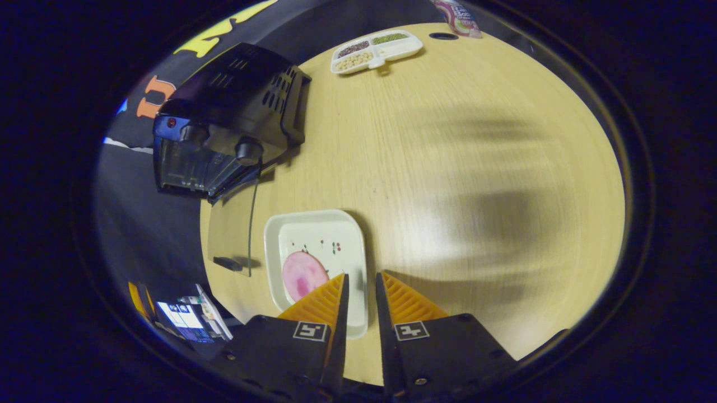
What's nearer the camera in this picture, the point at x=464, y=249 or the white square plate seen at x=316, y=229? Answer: The point at x=464, y=249
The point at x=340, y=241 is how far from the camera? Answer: 16.7cm
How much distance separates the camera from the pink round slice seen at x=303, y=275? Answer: 17.9cm
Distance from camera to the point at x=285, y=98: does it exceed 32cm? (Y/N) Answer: N
